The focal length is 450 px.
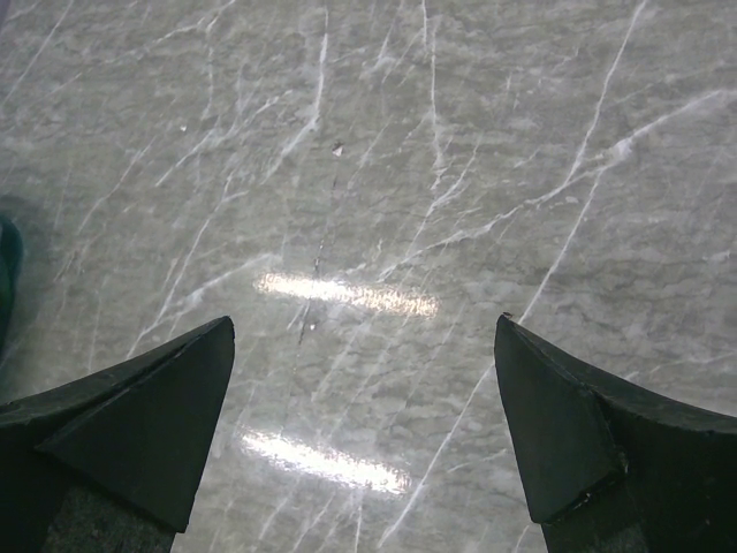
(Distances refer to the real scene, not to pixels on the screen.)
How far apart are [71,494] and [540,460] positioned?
95 millimetres

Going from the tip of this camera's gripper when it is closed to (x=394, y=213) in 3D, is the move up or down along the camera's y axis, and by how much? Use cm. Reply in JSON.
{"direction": "up", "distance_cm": 7.0}

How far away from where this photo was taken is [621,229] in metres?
0.33

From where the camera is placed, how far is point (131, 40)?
1.672 feet

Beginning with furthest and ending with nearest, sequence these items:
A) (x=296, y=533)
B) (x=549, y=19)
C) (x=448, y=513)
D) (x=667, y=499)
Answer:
1. (x=549, y=19)
2. (x=296, y=533)
3. (x=448, y=513)
4. (x=667, y=499)

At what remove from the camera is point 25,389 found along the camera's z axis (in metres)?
0.45

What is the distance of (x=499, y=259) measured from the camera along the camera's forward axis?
0.35 metres

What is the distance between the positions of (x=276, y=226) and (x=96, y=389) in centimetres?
33.3

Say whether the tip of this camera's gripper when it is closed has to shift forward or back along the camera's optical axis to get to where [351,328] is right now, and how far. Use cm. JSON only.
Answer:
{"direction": "forward", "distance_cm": 22.4}

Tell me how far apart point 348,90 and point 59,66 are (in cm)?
37.8

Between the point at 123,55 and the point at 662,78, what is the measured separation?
1.779 ft

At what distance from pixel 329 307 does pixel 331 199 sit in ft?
0.31

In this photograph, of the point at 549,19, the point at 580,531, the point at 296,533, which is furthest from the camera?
the point at 549,19

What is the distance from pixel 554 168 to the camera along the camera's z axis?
1.166ft

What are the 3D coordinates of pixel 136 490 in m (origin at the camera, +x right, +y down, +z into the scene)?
(-0.049, 0.044, 0.091)

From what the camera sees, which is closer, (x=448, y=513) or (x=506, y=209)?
(x=448, y=513)

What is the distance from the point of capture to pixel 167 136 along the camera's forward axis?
46.7 cm

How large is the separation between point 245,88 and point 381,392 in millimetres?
325

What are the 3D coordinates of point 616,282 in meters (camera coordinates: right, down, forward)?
(0.174, 0.006, 0.327)

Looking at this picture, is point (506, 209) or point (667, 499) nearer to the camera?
point (667, 499)

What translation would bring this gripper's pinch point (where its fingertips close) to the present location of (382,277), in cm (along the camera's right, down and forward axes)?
(1.0, -1.6, 22.5)

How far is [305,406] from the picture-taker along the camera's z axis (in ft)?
1.21

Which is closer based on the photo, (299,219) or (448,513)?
(448,513)

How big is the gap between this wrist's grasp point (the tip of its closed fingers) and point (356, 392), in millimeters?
225

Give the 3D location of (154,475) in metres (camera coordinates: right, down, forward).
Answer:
(-0.049, 0.044, 0.098)

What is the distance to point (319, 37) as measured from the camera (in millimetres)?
441

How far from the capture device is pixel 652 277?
0.32 meters
